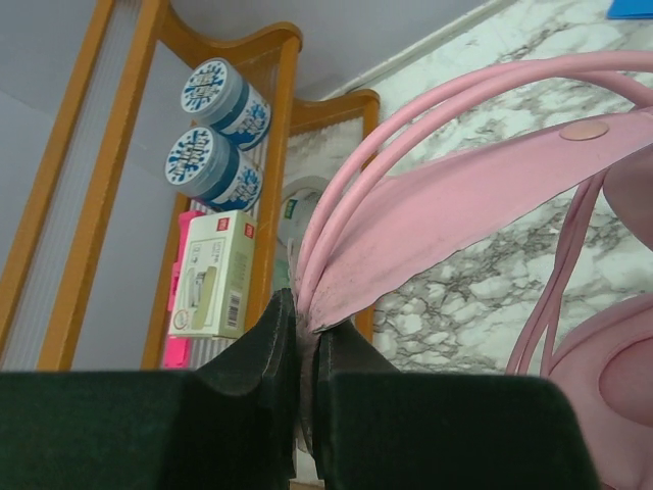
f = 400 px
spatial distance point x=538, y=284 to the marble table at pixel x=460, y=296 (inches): 3.0
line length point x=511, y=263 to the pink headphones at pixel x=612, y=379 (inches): 9.2
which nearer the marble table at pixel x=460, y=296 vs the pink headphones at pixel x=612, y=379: pink headphones
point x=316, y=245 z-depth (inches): 4.5
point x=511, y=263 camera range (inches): 16.1
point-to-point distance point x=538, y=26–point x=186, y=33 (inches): 16.5
